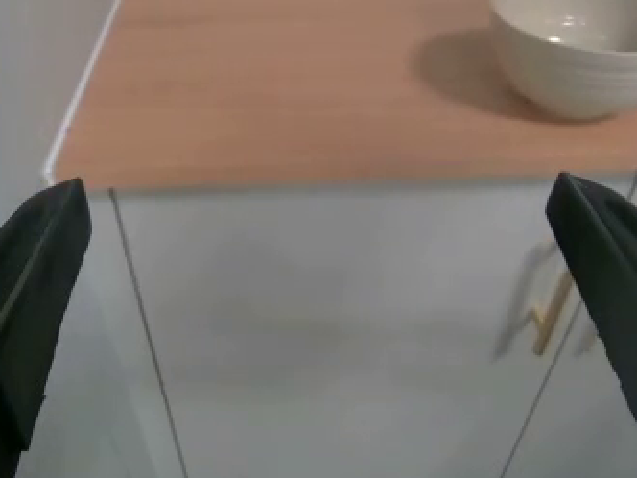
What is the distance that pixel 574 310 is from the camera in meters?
0.558

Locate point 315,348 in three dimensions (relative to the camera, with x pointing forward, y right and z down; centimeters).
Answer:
(57.6, -0.3, 10.0)

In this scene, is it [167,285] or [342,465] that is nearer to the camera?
[167,285]

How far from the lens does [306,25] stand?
0.556 meters

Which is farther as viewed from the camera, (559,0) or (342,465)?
(342,465)

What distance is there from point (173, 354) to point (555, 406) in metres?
0.400

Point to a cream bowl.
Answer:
(599, 41)

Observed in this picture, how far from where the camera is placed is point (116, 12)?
1.856 feet

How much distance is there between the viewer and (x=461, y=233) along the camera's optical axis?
48.5 cm

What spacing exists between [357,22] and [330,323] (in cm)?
26.9

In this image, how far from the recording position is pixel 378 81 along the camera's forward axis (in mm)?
494

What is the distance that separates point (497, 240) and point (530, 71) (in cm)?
13.3

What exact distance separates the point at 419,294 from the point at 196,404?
10.00 inches

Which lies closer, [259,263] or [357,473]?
[259,263]

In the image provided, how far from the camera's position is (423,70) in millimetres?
510

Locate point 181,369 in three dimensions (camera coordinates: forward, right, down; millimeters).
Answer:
(584, -129, 123)

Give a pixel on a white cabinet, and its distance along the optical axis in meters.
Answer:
[317,354], 0.583 meters

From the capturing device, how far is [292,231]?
0.470 meters

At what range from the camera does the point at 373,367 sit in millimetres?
603
